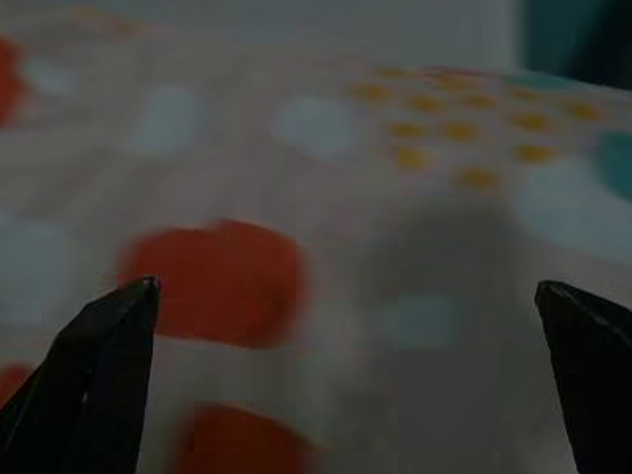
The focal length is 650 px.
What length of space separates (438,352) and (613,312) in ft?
0.47

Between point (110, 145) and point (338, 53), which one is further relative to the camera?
point (338, 53)

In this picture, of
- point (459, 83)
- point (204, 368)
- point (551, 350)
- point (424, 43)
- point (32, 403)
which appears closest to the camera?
point (32, 403)

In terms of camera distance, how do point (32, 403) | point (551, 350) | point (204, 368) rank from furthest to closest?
1. point (204, 368)
2. point (551, 350)
3. point (32, 403)

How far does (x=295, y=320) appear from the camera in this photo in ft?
0.79

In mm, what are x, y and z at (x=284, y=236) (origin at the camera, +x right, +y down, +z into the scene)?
(-12, 0, 254)

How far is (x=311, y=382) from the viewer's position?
0.23 meters

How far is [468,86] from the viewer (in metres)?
0.31

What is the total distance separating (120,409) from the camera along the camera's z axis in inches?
3.52

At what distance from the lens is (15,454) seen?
0.231 ft

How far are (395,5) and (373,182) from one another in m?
0.15

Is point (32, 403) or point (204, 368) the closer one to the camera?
point (32, 403)

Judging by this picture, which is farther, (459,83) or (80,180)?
(459,83)

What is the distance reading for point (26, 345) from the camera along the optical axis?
0.23m

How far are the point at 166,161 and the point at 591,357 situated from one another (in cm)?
20.3

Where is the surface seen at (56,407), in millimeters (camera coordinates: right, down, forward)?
(-30, 20, 76)

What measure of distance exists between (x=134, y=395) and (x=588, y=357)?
6.7cm

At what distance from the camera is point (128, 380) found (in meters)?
0.09

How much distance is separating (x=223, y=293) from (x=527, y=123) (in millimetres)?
157

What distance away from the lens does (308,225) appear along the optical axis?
25.7 cm

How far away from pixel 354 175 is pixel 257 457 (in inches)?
4.58

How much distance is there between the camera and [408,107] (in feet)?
0.98

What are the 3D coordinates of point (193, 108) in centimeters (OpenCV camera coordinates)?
(-5.4, -5.6, 28.4)
